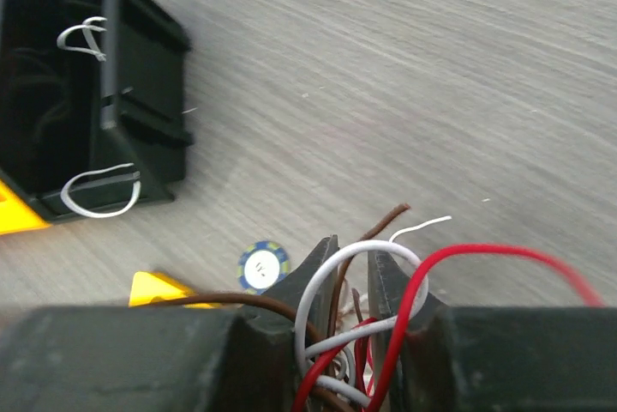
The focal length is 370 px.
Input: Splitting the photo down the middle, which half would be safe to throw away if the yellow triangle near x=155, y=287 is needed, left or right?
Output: right
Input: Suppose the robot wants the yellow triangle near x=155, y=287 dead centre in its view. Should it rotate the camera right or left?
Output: left
